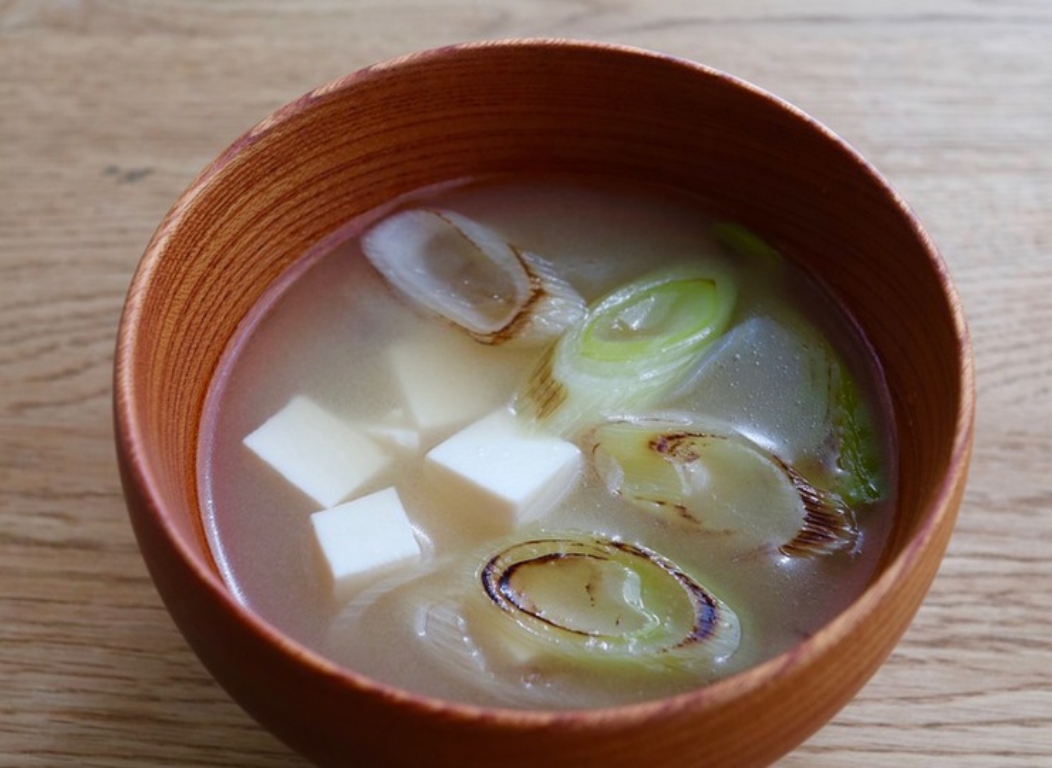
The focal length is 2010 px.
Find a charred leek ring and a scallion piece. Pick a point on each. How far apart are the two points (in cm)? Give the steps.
Charred leek ring: at (607, 600), depth ≈ 27.6 cm
Scallion piece: at (721, 487), depth ≈ 28.9 cm
Difference across the image ≈ 2.3 cm
Depth difference = 28.9 − 27.6 = 1.3 cm
Distance = √(difference across the image² + depth difference²) = √(2.3² + 1.3²) = 2.6 cm
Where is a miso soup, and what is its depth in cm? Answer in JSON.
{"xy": [546, 450], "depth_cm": 29.3}
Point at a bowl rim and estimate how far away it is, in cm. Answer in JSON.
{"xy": [505, 713], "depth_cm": 23.6}
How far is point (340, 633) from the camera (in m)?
0.278
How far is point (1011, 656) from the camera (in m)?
0.306
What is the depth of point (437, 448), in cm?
29.4
